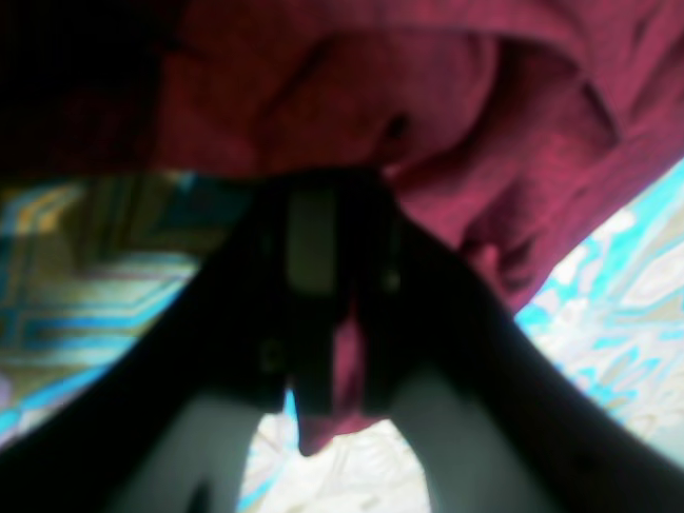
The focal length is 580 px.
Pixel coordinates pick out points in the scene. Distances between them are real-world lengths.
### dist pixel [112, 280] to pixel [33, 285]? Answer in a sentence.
The direct distance between pixel [112, 280] and pixel [33, 285] works out to 1.3 cm.

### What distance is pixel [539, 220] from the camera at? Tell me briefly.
The z-distance from the camera to pixel [539, 220] is 13.4 cm.

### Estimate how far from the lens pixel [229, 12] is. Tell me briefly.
Pixel [229, 12] lies at roughly 8.3 cm from the camera.

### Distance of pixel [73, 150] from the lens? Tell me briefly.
The range from the camera to pixel [73, 150] is 8.2 cm.

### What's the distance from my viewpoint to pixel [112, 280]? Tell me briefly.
The distance from the camera to pixel [112, 280] is 10.9 cm.

